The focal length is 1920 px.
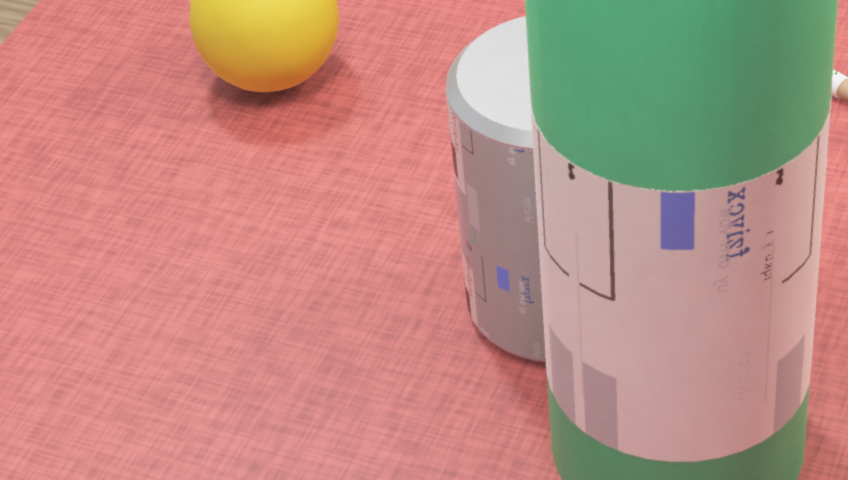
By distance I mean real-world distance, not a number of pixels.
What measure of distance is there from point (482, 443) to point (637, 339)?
0.116 meters

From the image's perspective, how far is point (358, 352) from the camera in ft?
2.348

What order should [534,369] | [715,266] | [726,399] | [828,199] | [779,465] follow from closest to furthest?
[715,266] → [726,399] → [779,465] → [534,369] → [828,199]

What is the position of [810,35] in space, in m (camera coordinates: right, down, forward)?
(0.104, -0.055, 0.515)

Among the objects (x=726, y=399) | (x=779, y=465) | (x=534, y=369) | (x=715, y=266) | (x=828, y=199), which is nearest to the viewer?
(x=715, y=266)

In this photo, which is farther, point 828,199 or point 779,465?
point 828,199

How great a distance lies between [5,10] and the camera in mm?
2044

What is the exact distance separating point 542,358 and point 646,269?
0.146 meters

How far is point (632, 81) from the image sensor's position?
1.680 feet

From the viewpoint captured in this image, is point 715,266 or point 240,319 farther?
point 240,319

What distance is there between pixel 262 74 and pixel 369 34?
7.5 cm

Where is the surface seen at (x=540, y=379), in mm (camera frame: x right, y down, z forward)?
(42, 51, 698)

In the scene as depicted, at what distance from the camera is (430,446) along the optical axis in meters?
0.679

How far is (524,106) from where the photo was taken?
2.098 ft

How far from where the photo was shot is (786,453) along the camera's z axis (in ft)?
2.073

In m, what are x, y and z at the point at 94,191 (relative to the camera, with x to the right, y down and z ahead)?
(-0.137, -0.020, 0.798)

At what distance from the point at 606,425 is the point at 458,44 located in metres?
0.283

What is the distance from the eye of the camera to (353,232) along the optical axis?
76.5 cm

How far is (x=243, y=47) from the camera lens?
2.613 ft

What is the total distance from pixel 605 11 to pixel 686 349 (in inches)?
4.88

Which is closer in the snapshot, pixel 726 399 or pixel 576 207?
pixel 576 207

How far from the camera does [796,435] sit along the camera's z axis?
2.079 feet

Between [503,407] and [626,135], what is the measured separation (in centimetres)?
18.8
